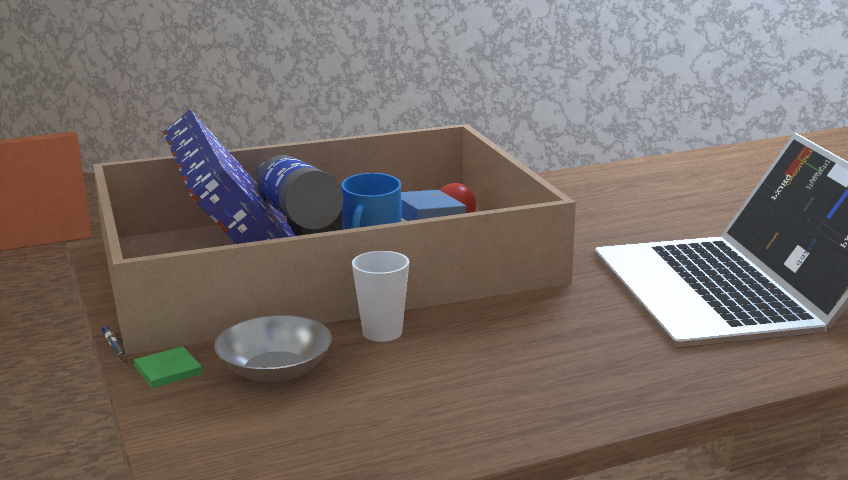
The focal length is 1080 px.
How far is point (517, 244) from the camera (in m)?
1.437
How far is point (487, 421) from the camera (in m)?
1.162
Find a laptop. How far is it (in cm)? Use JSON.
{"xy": [752, 260], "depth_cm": 152.1}
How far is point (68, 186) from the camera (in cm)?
398.8
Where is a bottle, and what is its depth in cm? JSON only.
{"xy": [300, 191], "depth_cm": 137.8}
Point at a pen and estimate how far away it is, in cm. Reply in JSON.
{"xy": [114, 343], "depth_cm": 131.7}
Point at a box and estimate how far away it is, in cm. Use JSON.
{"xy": [222, 184], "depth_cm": 135.0}
